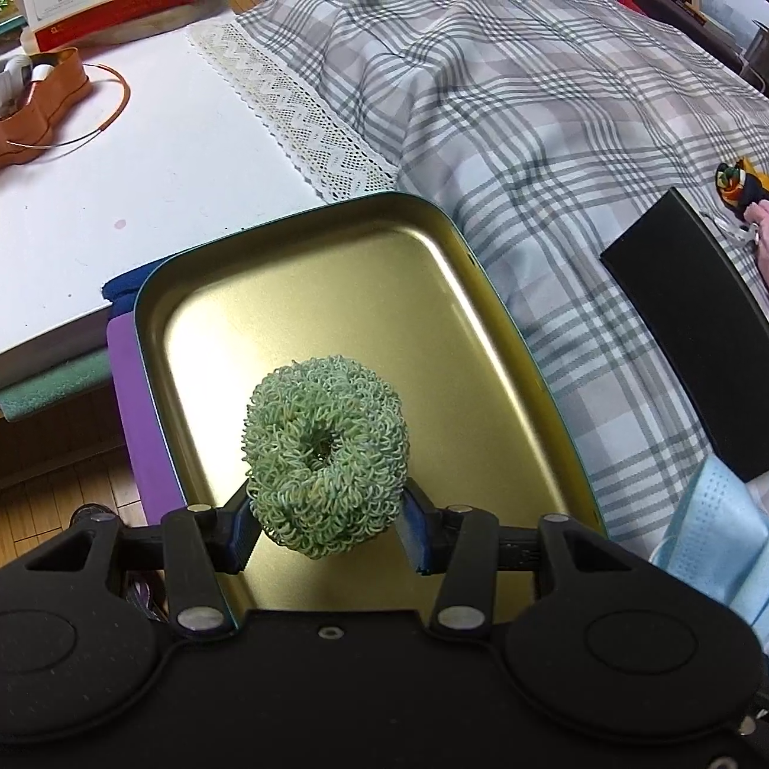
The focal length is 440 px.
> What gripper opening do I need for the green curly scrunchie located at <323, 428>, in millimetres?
43
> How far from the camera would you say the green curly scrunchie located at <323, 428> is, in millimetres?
116
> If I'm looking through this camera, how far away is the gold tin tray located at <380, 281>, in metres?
0.268
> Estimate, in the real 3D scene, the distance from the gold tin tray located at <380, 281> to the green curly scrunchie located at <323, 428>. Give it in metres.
0.173
